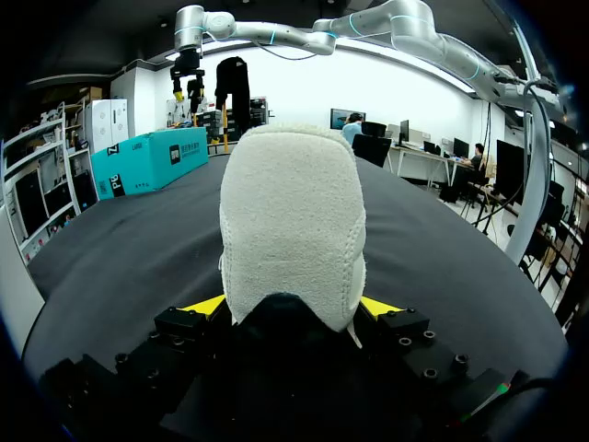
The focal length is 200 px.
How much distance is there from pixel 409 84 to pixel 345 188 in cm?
420.2

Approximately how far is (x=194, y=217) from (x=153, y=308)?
17.2 cm

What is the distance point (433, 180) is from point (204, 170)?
14.701 feet

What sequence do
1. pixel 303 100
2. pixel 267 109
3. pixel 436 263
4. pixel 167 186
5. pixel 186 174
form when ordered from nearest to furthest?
pixel 436 263
pixel 167 186
pixel 186 174
pixel 267 109
pixel 303 100

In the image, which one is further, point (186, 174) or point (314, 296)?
point (186, 174)

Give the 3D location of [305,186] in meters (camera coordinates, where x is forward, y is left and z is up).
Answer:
(0.061, -0.004, 0.013)

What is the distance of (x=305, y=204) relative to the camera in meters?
0.06

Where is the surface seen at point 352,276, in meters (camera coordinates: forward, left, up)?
(0.068, -0.022, -0.019)

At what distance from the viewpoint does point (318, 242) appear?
0.209ft

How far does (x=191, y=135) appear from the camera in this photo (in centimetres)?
57.0

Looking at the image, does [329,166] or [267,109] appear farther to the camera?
[267,109]

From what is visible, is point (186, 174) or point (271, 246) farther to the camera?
point (186, 174)

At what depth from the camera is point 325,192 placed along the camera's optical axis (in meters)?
0.06

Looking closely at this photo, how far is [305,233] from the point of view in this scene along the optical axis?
6.3 cm

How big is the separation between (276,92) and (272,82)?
20.2 cm

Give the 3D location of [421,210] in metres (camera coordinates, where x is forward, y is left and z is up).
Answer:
(0.296, -0.232, 0.028)

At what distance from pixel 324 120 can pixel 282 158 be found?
3.34 meters

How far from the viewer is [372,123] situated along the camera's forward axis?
1.73 meters

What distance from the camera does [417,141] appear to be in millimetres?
2920

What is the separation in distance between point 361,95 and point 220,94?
234.0 cm

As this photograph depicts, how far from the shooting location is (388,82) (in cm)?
248.3

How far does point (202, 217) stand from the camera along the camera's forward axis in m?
0.27

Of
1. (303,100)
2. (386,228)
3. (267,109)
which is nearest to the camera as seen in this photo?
(386,228)
